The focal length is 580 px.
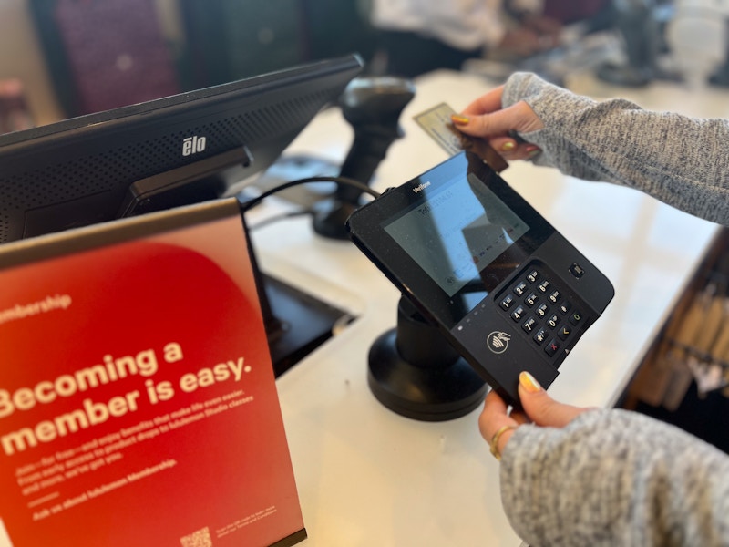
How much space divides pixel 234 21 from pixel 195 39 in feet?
0.60

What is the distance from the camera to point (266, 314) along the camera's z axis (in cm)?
76

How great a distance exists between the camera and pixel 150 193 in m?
0.55

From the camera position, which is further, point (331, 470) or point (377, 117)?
point (377, 117)

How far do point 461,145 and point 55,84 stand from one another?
6.18ft

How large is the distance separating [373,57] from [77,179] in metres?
2.30

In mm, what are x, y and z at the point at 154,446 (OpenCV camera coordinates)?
(-149, 122, 412)

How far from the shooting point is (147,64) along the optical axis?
211 centimetres

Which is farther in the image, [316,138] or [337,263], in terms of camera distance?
[316,138]

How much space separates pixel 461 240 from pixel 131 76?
191 cm

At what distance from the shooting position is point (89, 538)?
0.42m

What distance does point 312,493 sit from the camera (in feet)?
1.85

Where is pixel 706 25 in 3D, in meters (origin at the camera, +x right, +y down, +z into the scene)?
(0.99, -0.72, 1.68)

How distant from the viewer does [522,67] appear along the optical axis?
1.68 metres

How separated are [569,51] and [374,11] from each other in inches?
31.4

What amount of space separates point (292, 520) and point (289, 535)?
2 centimetres

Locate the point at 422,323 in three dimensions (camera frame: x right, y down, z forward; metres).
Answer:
(0.06, 0.05, 0.61)

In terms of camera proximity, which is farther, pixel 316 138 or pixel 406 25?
pixel 406 25

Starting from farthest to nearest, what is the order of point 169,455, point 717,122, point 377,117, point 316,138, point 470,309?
point 316,138, point 377,117, point 717,122, point 470,309, point 169,455

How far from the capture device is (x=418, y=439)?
2.02ft

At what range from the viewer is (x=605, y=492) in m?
0.36

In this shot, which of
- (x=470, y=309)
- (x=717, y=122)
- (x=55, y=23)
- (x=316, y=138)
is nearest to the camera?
(x=470, y=309)

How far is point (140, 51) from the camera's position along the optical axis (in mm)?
2080
